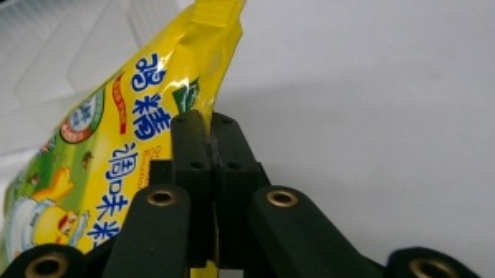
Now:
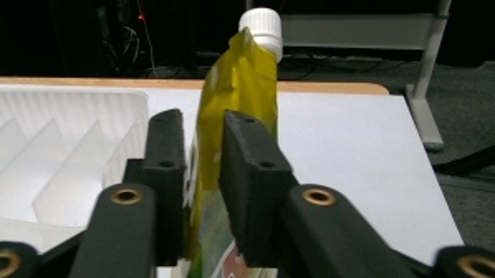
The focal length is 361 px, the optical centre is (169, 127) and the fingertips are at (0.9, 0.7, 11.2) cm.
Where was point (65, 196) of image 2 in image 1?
[95, 59]
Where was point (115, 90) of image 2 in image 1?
out of view
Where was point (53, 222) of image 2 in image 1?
[89, 86]
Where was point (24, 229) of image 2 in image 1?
[63, 104]
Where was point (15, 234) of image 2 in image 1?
[57, 115]
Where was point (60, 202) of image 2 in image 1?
[92, 66]
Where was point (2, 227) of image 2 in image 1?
[43, 113]
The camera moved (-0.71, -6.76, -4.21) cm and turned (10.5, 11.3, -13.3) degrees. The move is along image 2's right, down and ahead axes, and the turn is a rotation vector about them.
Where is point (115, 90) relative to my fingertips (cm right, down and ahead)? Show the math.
Match in image 1: out of view, so can't triangulate
Depth: about 36.3 cm
Right of the camera = (x - centre x) * depth / focal length = (115 - 169) * 36.3 / 361 = -5.4 cm
Down from the camera = (y - centre y) * depth / focal length = (90 - 127) * 36.3 / 361 = -3.7 cm
Offset = (right, down, depth) - fingertips = (-5.4, -3.7, 36.3) - (0.9, 0.7, 11.2) = (-6.3, -4.4, 25.1) cm
Is that point where the fingertips would close? no
